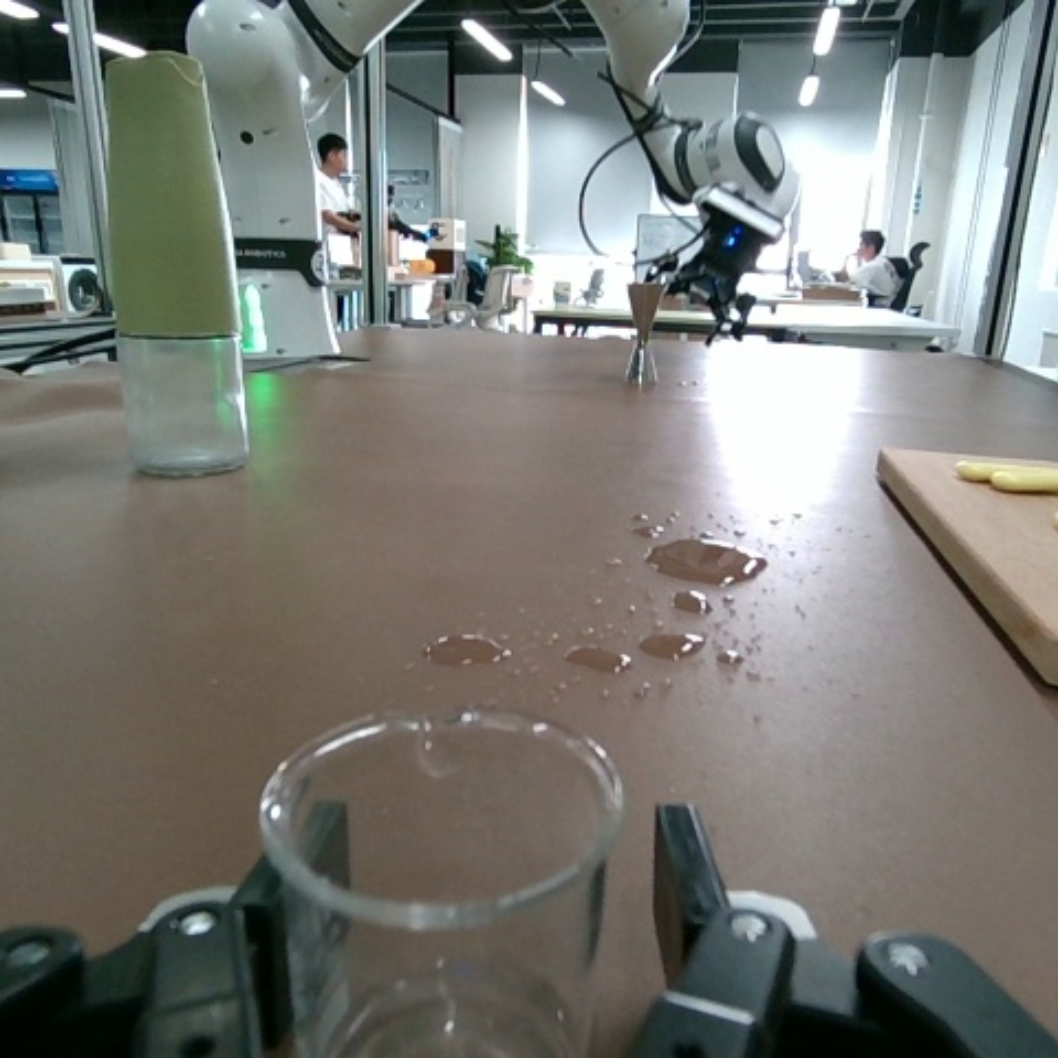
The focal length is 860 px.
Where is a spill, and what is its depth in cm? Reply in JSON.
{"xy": [708, 560], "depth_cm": 40.4}
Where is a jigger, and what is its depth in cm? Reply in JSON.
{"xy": [644, 296], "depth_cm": 94.7}
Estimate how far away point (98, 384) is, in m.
0.835
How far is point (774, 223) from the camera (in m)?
1.000
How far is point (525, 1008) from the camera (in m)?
0.127
